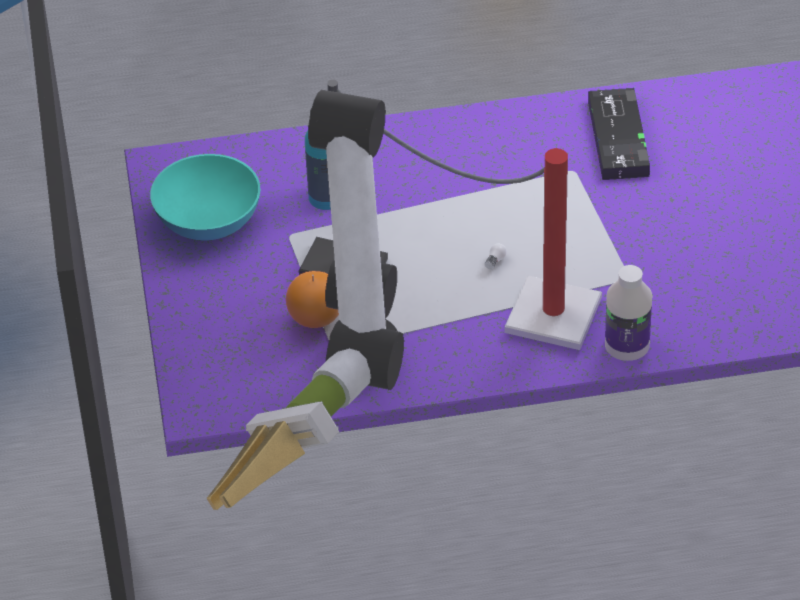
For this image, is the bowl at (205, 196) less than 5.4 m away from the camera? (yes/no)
Yes

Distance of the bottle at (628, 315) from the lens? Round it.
3.5 m

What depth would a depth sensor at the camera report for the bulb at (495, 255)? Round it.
3.6 m

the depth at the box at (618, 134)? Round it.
3.8 m

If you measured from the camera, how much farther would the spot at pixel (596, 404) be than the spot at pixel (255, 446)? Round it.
1.5 m

